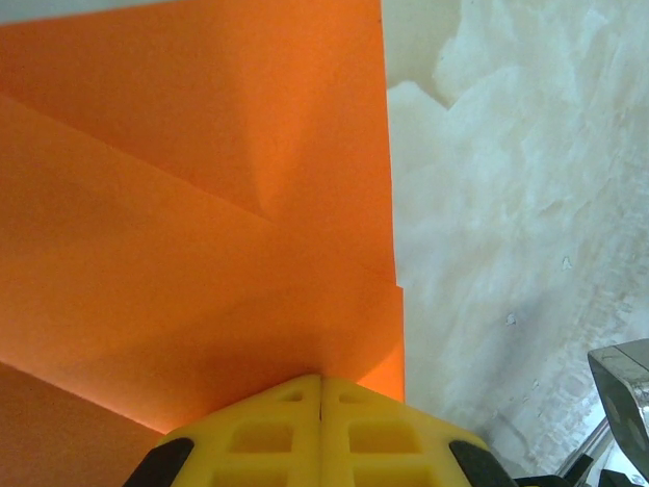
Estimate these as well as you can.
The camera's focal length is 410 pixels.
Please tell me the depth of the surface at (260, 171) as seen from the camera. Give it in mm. The camera is 66 mm from the surface at (260, 171).
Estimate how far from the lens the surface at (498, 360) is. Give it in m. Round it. Close to 0.17 m.
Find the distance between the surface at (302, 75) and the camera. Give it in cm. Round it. 7 cm from the camera.
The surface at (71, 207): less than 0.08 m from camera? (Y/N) Y
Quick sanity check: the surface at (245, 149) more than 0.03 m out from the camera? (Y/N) Y
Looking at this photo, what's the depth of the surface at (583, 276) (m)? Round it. Estimated at 0.22 m.
